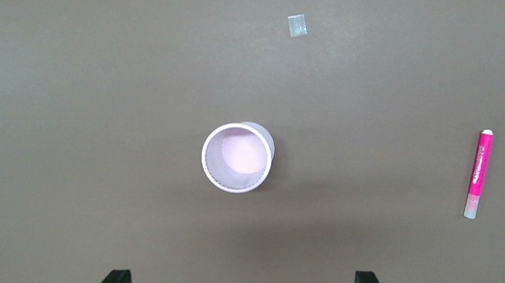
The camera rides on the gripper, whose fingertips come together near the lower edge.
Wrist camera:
Question: 600 millimeters forward along the gripper axis — would that still leave it short of the cup? (yes/no)
Answer: No

Question: which direction should the robot hand go, and how much, to face the cup straight on
Reply in plain English.
Answer: Jog 35 millimeters to the left and 7 millimeters up.

